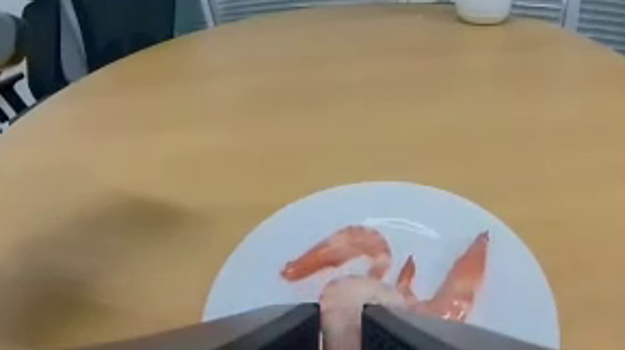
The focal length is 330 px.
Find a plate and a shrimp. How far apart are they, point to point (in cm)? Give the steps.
Plate: pixel (427, 221), depth ≈ 16.8 cm
Shrimp: pixel (353, 240), depth ≈ 16.5 cm
Offset in the image plane ≈ 4.0 cm
Depth offset = 16.8 − 16.5 = 0.3 cm
Straight-line distance = √(offset in the image plane² + depth offset²) = √(4.0² + 0.3²) = 4.0 cm
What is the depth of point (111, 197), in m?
0.234
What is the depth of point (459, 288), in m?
0.132
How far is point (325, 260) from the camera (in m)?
0.158
